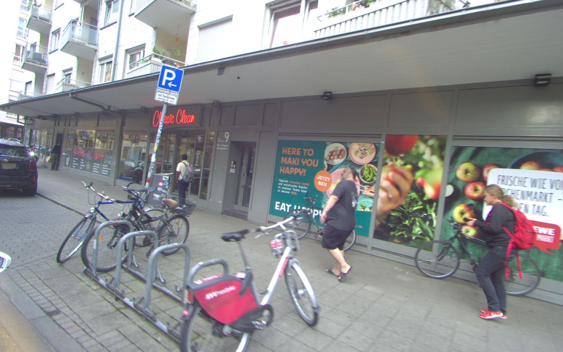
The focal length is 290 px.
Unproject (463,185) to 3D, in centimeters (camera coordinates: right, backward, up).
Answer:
(326, -523, -3)

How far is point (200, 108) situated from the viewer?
9718mm

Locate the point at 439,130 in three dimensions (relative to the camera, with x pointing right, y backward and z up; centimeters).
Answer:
(296, -546, 97)

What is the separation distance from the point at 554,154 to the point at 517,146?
0.47m

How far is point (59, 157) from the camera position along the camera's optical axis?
59.5ft

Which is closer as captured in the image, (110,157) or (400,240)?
(400,240)

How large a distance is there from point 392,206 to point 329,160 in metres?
1.76

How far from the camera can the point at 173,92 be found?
5392mm

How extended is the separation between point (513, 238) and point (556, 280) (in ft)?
6.05

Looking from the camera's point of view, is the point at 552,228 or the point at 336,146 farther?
the point at 336,146

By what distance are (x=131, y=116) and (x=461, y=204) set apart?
12802 mm

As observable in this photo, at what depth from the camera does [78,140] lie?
18.0 m

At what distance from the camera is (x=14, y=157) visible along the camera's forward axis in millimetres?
7999

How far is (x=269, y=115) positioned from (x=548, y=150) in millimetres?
5870

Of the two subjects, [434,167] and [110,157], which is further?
[110,157]

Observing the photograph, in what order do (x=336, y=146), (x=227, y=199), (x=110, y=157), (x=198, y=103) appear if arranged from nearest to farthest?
(x=336, y=146) → (x=227, y=199) → (x=198, y=103) → (x=110, y=157)

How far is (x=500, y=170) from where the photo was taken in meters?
4.93

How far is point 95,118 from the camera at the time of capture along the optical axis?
49.4 ft

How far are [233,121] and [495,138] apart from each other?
21.4 feet

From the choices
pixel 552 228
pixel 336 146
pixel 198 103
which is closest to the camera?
pixel 552 228

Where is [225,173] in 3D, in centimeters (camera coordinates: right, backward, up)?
(-177, -893, 31)

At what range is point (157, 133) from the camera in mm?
11925

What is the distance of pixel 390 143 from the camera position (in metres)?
6.00
